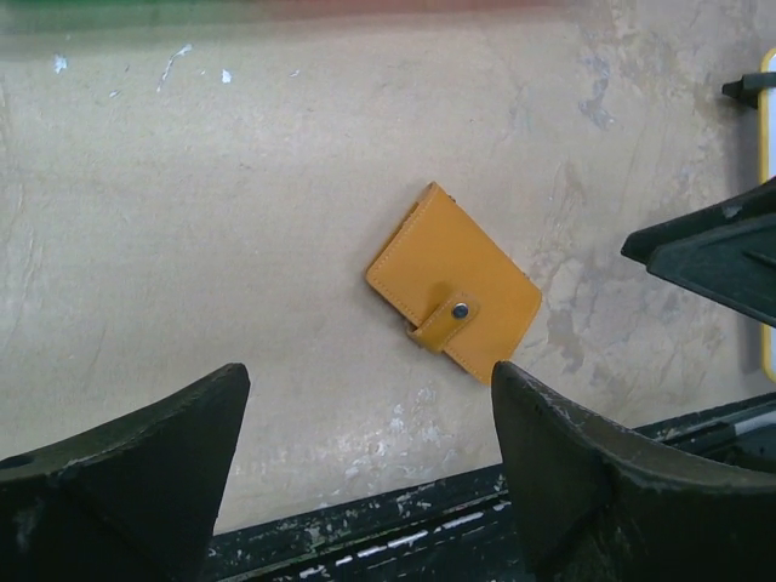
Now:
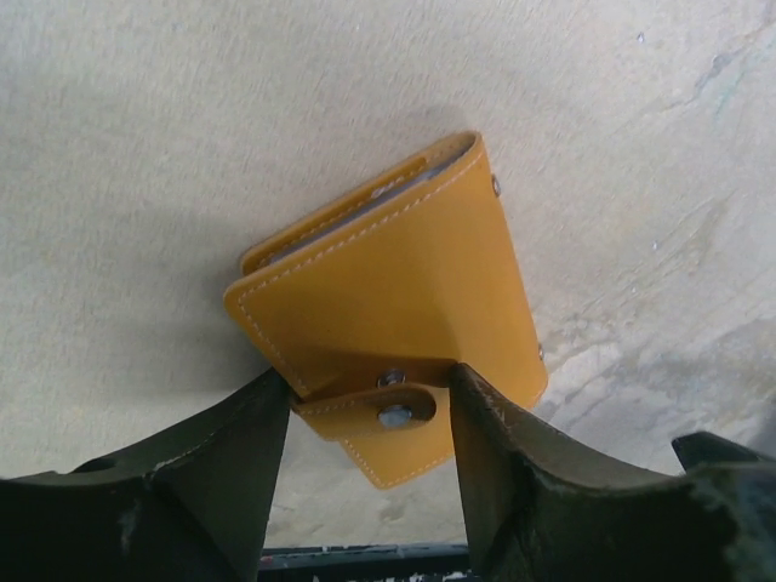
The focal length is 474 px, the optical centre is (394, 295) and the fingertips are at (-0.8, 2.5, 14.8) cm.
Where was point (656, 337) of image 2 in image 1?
[595, 246]
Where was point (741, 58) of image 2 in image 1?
[521, 105]
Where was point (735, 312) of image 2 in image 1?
[631, 213]
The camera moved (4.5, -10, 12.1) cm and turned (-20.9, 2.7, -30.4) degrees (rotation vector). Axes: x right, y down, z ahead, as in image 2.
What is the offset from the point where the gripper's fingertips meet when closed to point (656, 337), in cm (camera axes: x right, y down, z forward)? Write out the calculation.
In image 1: (595, 246)
Lens distortion: small
With the camera's turn undone = (595, 246) rotated by (20.9, -2.7, 30.4) degrees = (625, 182)
Parallax in y = 182 − 337 = -155 px
Pixels from centre = 182 − 295 = -113 px
Depth = (focal length × move down − pixels from centre × move ahead) / parallax = (474 × (-10) − (-113) × 12.1) / (-155) = (-4740 − (-1367.3)) / (-155) = -3372.7 / (-155) = 21.8 cm
Right of the camera ≈ 12.3 cm
Down from the camera ≈ 2.0 cm
From the fingertips = (right, down, depth) − fingertips = (12.3, 2.0, 21.8) − (-0.8, 2.5, 14.8) = (13.1, -0.5, 7.0) cm
Between the fingers? no
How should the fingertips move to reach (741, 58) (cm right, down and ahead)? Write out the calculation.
In image 1: (521, 105)
Lens distortion: small
With the camera's turn undone = (521, 105) rotated by (20.9, -2.7, 30.4) degrees = (666, -11)
Parallax in x = 666 − 741 = -75 px
Pixels from centre = 666 − 394 = 272 px
Depth = (focal length × move right − pixels from centre × move ahead) / parallax = (474 × 4.5 − 272 × 12.1) / (-75) = (2133 − 3291.2) / (-75) = -1158.2 / (-75) = 15.4 cm
Right of the camera ≈ 11.4 cm
Down from the camera ≈ -7.8 cm
From the fingertips = (right, down, depth) − fingertips = (11.4, -7.8, 15.4) − (-0.8, 2.5, 14.8) = (12.2, -10.3, 0.6) cm
Between the fingers? no
